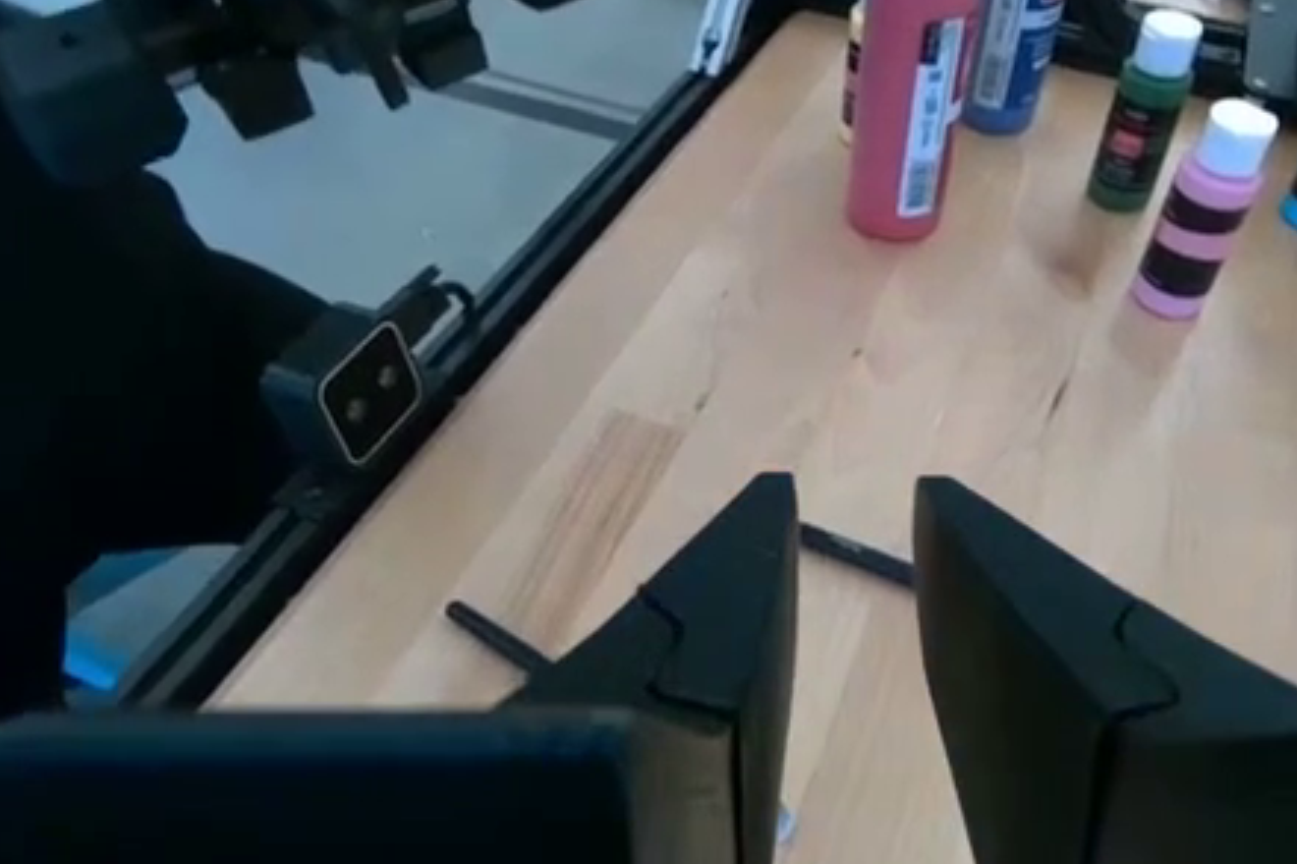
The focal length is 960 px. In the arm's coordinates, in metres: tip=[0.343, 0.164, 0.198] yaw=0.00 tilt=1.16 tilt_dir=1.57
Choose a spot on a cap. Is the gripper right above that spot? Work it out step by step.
Cap: pixel (1239, 128)
Going straight down, the gripper lands: below the picture
Gap right in the picture ≈ 0.177 m
Gap up in the picture ≈ 0.275 m
Picture right, in the arm's axes = (cos(yaw), sin(yaw)) = (cos(0.00), sin(0.00)) = (1.000, 0.000)
Picture up, in the arm's axes = (-sin(yaw), cos(yaw)) = (0.000, 1.000)
Move = gap right · picture right + gap up · picture up = 0.177 · (1.000, 0.000) + 0.275 · (0.000, 1.000) = (0.177, 0.275) m
New position = tip + move = (0.343, 0.164) + (0.177, 0.275) = (0.520, 0.439) m
Distance to move = √(0.177² + 0.275²) = 0.327 m
Lined up (within 0.02 m)? 0.327 ≥ 0.02, so no
